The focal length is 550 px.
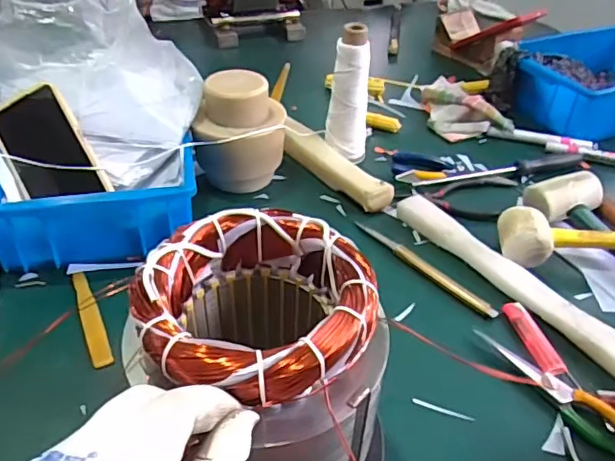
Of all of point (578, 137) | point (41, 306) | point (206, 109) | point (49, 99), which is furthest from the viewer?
point (578, 137)

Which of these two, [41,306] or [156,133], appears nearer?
[41,306]

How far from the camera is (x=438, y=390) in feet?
1.477

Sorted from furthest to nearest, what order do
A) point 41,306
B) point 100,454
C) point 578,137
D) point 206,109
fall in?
point 578,137, point 206,109, point 41,306, point 100,454

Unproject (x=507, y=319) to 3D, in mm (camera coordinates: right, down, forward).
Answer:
(187, 83, 518)

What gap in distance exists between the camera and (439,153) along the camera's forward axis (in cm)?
78.0

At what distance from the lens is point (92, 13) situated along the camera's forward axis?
599mm

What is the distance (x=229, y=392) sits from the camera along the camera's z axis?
0.261m

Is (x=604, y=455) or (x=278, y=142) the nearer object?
(x=604, y=455)

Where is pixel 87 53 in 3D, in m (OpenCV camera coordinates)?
(-0.234, -0.189, 0.590)

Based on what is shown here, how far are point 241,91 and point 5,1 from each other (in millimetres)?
259

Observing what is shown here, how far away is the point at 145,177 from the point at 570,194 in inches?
18.19

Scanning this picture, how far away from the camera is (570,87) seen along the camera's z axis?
30.14 inches

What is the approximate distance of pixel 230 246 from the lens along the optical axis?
1.157 ft

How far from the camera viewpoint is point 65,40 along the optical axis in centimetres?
58.6

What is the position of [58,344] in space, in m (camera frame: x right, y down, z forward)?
(-0.221, 0.101, 0.494)

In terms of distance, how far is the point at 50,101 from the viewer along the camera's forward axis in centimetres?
57.2

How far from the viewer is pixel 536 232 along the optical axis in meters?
0.553

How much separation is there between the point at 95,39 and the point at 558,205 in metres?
0.534

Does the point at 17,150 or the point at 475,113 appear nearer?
the point at 17,150

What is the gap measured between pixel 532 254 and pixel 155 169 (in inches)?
15.52

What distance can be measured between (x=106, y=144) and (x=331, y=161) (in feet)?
0.835

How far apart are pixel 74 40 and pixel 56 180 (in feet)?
0.496
